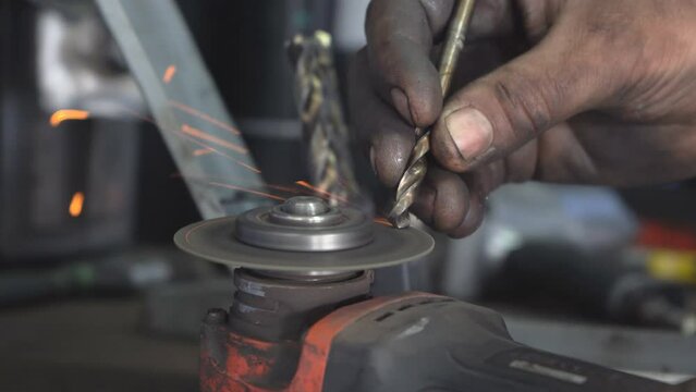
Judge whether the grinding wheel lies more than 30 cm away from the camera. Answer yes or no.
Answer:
Yes
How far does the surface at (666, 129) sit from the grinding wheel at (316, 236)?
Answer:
25.5 cm
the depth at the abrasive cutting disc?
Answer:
50.5 cm
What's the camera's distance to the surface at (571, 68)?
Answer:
59.0 cm
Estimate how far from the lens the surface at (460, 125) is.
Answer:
58.0 cm
